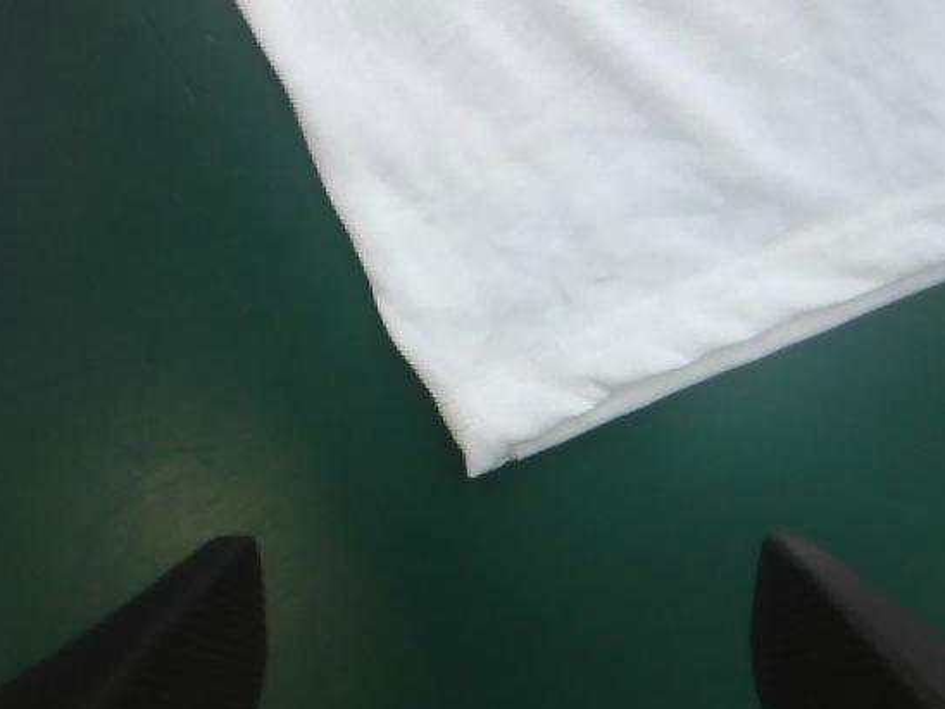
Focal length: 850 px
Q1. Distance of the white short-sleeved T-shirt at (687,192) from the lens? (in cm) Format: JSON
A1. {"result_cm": 20.8}

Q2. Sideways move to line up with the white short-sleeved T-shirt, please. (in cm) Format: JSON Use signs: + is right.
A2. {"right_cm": 4.3}

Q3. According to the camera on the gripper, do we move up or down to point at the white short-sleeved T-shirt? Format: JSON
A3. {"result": "up"}

